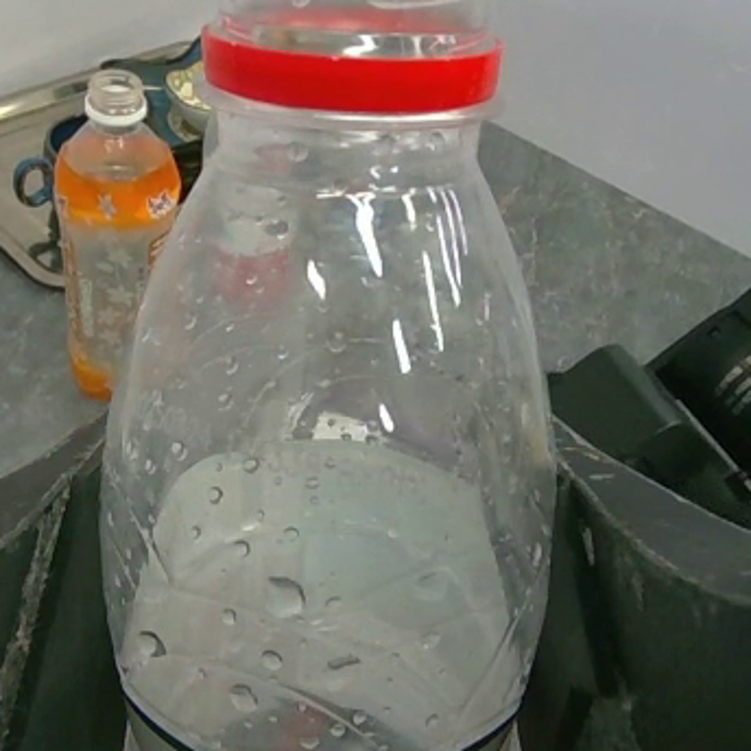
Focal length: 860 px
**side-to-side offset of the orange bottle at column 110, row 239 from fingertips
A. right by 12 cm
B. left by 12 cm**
B

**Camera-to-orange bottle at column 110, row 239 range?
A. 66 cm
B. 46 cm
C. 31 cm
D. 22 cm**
B

